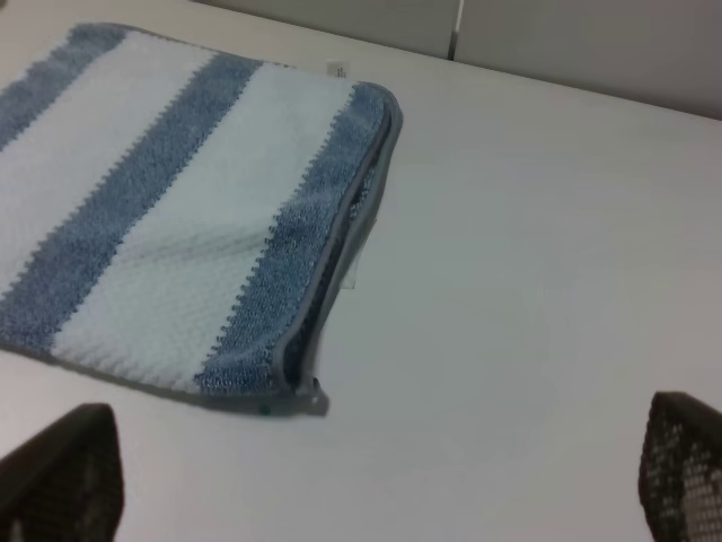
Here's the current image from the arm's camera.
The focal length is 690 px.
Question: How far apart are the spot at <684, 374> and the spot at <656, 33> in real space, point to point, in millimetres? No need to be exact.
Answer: About 318mm.

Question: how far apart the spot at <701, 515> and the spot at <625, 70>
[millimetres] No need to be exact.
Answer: About 613mm.

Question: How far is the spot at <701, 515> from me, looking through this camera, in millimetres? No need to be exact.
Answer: About 97mm.

